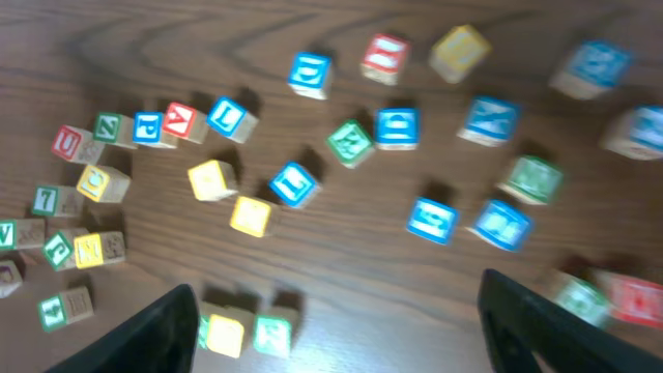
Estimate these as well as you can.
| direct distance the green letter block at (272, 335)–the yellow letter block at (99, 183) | 23 cm |
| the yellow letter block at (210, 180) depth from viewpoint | 31 cm |
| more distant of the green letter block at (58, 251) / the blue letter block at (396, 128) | the green letter block |
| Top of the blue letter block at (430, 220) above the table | 3 cm |
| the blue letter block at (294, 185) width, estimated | 4 cm |
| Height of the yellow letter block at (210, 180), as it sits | 3 cm |
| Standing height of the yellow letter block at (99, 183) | 3 cm |
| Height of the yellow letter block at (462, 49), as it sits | 3 cm |
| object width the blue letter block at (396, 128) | 4 cm |
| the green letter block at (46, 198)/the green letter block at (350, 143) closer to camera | the green letter block at (350, 143) |
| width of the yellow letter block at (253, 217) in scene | 3 cm |
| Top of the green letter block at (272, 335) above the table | 3 cm |
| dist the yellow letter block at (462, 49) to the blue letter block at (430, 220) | 14 cm |
